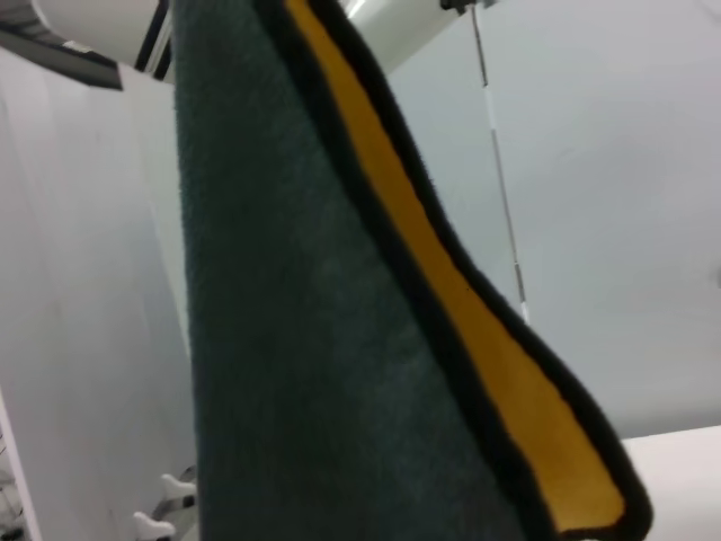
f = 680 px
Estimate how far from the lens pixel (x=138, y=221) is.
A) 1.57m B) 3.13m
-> B
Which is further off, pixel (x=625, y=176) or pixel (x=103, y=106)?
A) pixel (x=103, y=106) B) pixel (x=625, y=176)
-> A
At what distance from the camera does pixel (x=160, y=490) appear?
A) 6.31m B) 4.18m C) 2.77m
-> C
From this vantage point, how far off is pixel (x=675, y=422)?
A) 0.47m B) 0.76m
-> B
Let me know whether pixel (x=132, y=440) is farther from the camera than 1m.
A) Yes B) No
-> A
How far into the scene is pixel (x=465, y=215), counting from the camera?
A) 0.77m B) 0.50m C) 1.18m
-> A
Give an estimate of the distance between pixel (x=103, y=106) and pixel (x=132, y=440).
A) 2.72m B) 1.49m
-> B
